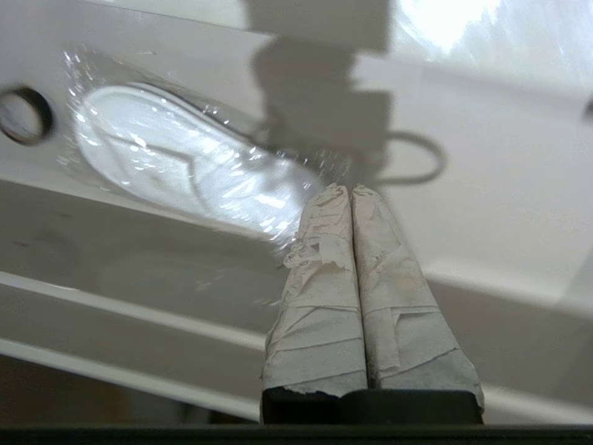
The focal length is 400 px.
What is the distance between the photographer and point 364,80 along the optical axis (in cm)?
36.5

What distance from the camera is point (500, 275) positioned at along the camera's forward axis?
1.417 ft

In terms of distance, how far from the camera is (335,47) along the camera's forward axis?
35.7 cm

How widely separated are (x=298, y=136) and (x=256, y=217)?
97 millimetres

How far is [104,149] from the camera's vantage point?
412 mm

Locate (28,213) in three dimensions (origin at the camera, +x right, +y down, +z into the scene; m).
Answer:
(-0.317, -0.011, 0.474)

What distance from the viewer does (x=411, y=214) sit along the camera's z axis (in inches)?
16.51

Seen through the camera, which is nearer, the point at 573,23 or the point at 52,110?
the point at 573,23

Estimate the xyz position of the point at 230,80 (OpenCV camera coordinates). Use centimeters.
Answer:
(-6.6, -14.1, 39.4)

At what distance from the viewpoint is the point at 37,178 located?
1.658ft

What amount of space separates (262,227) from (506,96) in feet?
0.87

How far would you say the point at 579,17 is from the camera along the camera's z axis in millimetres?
302

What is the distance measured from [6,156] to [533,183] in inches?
24.07

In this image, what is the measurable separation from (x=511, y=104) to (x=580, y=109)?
0.06 meters

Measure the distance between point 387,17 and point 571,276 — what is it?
1.091 feet

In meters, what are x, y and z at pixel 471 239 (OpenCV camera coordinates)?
(0.189, 0.018, 0.420)

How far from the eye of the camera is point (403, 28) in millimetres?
336

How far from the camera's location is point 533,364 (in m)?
0.38

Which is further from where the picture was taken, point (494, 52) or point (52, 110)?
point (52, 110)

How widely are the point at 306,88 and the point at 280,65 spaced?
1.27 inches
